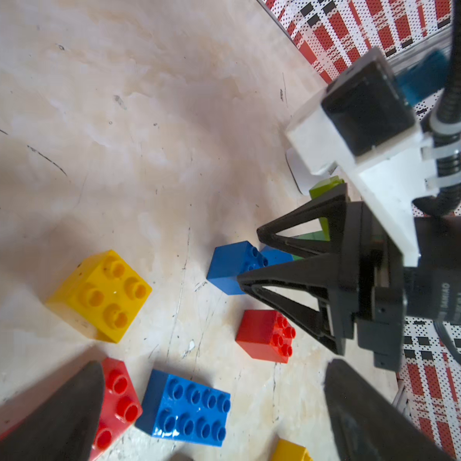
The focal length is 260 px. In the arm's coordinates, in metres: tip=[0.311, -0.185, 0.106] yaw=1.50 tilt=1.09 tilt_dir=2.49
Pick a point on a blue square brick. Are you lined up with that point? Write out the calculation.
Blue square brick: at (185, 408)
Where the gripper would land if it went straight down: (117, 361)
Error right in the image ≈ 0.052 m
Error up in the image ≈ -0.029 m
Image right, in the arm's axes = (cos(yaw), sin(yaw)) = (cos(1.50), sin(1.50)) = (0.071, 0.997)
Image up, in the arm's axes = (-sin(yaw), cos(yaw)) = (-0.997, 0.071)
Move = error right · image right + error up · image up = 0.052 · (0.071, 0.997) + (-0.029) · (-0.997, 0.071) = (0.033, 0.050) m
Target = tip + move = (0.311, -0.185) + (0.033, 0.050) = (0.344, -0.135) m
Distance to move = √(0.033² + 0.050²) = 0.060 m
Lined up (within 0.02 m)? 0.060 ≥ 0.02, so no
